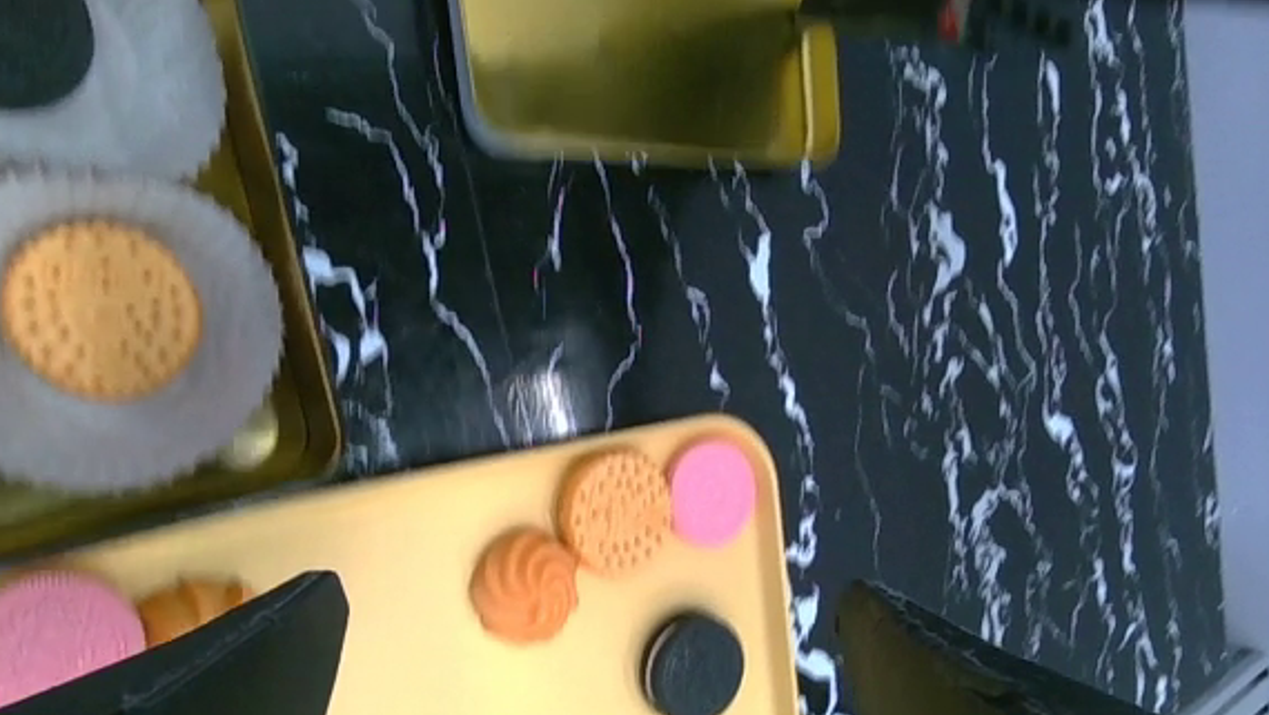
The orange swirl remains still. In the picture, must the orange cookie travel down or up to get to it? down
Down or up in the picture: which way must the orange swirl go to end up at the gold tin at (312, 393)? up
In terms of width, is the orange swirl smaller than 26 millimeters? no
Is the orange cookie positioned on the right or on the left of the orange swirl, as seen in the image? left
